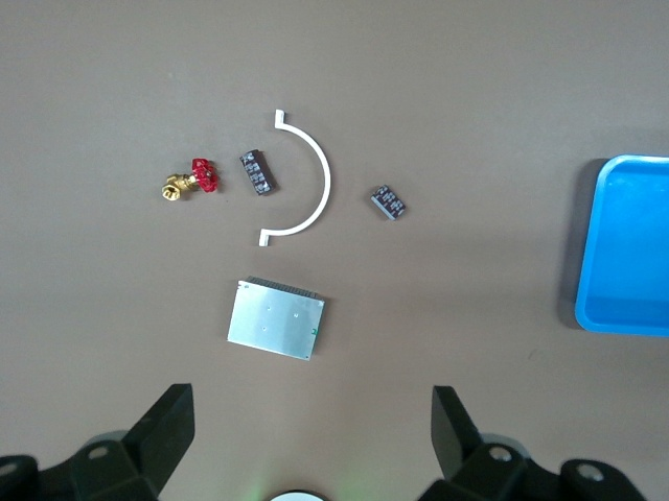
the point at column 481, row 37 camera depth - 22.3 inches
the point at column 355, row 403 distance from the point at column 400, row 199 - 13.4 inches
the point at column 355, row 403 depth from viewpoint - 26.3 inches
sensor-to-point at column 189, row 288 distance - 25.2 inches
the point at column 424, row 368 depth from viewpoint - 25.9 inches
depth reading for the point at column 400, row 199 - 24.0 inches
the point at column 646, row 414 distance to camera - 26.2 inches
